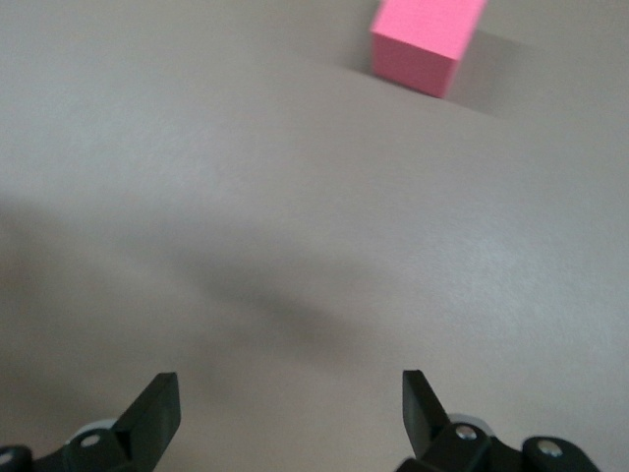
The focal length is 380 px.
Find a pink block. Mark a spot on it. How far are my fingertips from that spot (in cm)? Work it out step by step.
Where the fingertips would meet: pixel (291, 376), depth ≈ 16.4 cm
Pink block: pixel (420, 36), depth ≈ 24.4 cm
Ahead = object depth − fingertip depth = 24.4 − 16.4 = 8.0 cm
Right of the fingertips ≈ 7.7 cm
Down from the fingertips ≈ -18.9 cm
Total distance = √(ahead² + right² + down²) = √(8.0² + 7.7² + (-18.9)²) = 21.9 cm
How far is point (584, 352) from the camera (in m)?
0.268
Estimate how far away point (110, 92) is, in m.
0.343
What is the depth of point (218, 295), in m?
0.313
